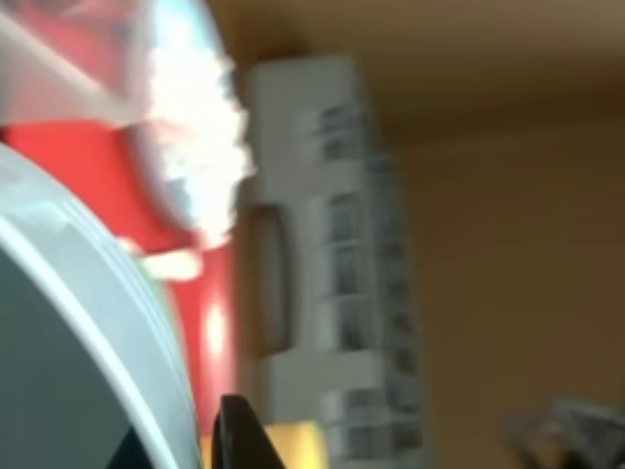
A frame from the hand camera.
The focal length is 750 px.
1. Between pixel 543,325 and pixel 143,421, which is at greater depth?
pixel 543,325
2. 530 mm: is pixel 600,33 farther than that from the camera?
yes
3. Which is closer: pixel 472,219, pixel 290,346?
pixel 290,346
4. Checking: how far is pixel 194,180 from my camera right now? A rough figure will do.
489 mm
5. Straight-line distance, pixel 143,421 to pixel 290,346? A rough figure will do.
657 mm
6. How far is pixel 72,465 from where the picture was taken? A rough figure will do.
115 mm
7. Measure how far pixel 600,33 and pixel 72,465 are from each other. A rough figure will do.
934 mm
